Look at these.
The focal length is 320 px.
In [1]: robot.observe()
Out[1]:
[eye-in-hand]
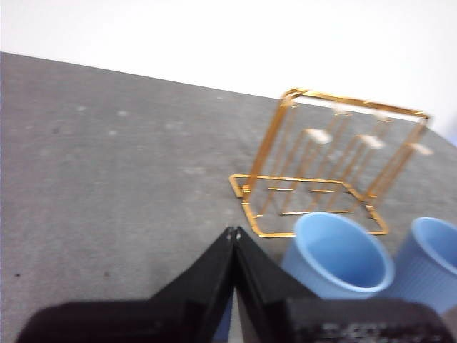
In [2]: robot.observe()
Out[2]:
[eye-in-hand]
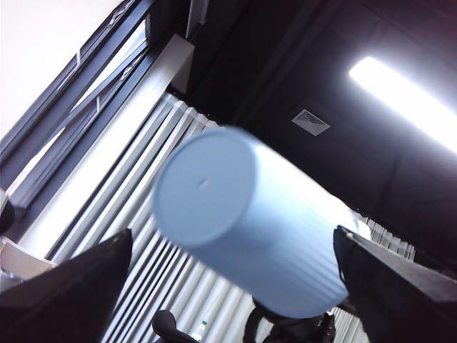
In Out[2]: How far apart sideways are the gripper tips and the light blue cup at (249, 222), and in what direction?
0.7 centimeters to the right
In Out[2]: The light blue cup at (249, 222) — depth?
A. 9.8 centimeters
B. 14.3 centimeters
B
